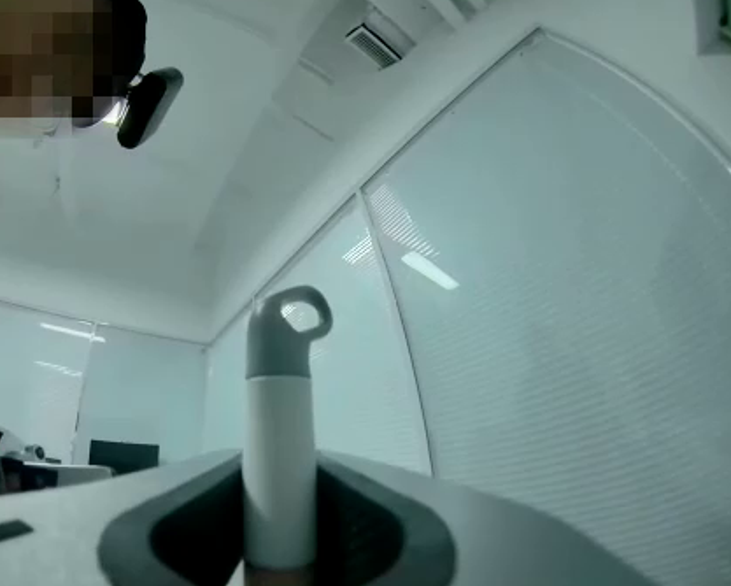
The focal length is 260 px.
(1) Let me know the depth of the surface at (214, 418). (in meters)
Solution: Estimated at 1.971 m.
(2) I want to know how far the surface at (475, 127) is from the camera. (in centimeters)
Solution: That's 98.2 cm.
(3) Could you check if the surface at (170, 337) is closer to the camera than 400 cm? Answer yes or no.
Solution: yes
